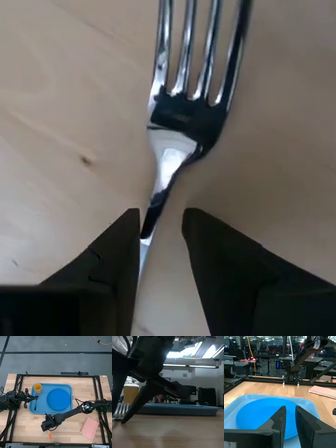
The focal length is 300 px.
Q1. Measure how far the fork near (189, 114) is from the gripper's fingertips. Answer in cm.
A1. 4.1

